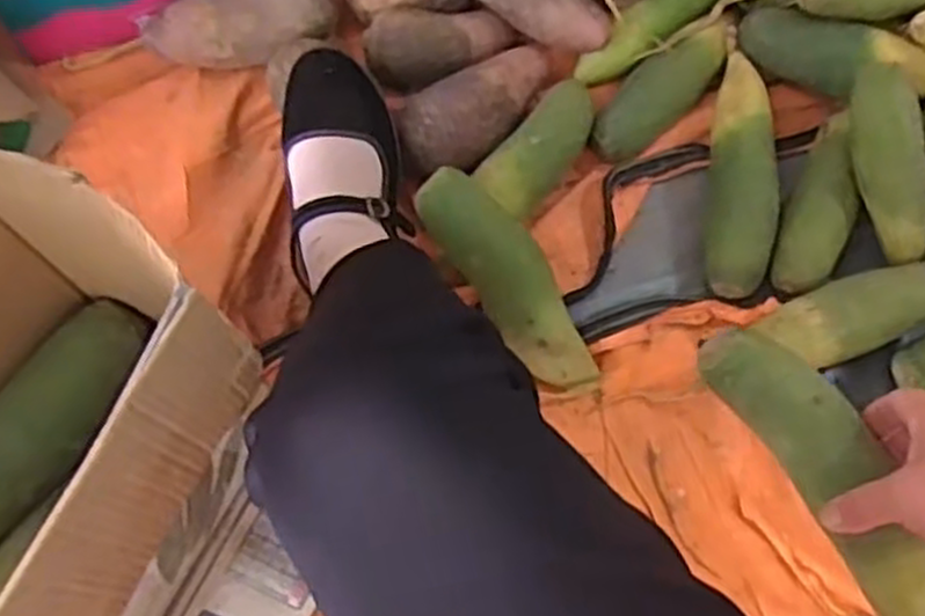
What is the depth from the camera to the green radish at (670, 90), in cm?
80.4
